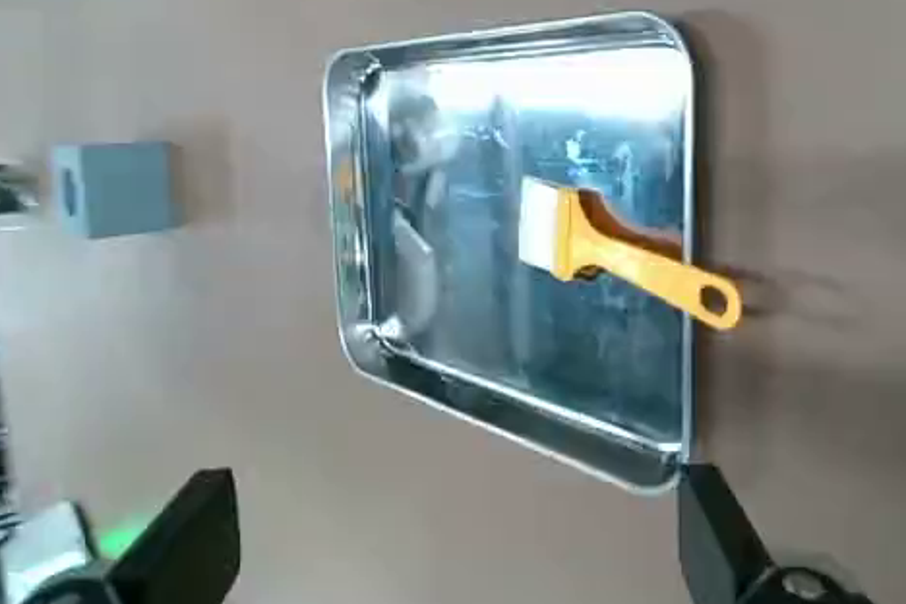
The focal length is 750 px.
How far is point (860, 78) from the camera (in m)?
0.26
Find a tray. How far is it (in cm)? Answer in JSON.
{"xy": [573, 368], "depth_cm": 37.1}
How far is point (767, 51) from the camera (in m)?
0.28
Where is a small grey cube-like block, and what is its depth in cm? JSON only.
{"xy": [113, 188], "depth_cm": 70.7}
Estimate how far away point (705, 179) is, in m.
0.31
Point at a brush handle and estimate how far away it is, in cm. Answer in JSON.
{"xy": [678, 281], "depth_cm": 29.1}
